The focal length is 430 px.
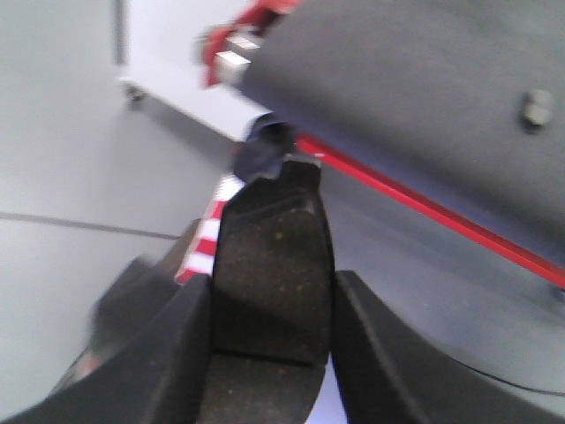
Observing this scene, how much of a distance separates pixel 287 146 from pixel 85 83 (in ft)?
3.848

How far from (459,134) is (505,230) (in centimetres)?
14.4

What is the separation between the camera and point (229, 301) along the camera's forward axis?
0.359 ft

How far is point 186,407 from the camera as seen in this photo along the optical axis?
8.2 cm

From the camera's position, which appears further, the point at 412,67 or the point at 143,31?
the point at 143,31

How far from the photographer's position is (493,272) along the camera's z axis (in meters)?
1.397

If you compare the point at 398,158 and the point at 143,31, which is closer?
the point at 398,158

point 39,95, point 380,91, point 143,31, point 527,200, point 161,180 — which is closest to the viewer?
point 527,200

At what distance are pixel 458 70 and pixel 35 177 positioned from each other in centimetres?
122.8

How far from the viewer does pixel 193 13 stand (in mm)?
1204

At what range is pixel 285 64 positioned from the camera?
631mm

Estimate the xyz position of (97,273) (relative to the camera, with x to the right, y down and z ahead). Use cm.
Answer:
(-48.8, 22.4, 121.0)

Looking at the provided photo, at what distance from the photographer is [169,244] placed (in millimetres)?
1300

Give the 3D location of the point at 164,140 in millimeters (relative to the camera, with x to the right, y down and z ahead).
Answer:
(-387, -186, 1544)

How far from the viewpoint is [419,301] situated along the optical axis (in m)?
1.313

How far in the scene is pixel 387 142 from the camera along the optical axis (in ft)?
1.967

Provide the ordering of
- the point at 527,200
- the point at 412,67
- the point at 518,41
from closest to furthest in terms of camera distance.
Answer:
1. the point at 527,200
2. the point at 412,67
3. the point at 518,41

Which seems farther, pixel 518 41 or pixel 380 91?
pixel 518 41

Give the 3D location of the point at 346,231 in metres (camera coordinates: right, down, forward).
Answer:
(0.237, 0.128, 1.411)

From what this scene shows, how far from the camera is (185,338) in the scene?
0.273ft

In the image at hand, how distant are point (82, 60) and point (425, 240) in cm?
142.6

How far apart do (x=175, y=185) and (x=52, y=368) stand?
64.4cm

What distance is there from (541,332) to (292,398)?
122.5 centimetres
